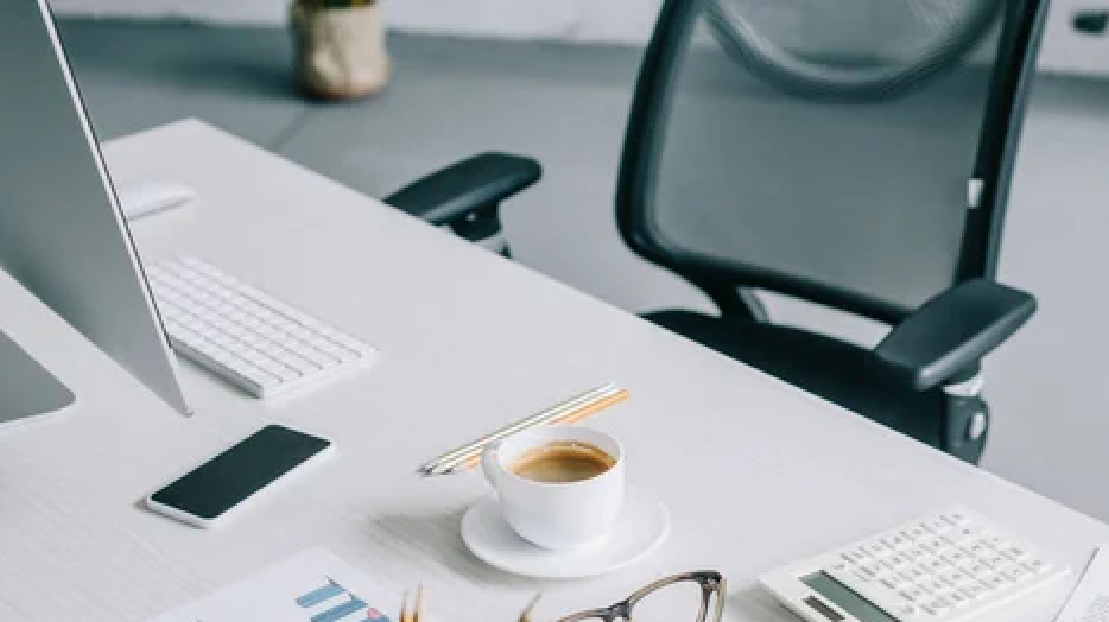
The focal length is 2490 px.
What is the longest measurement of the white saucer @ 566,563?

0.13 metres

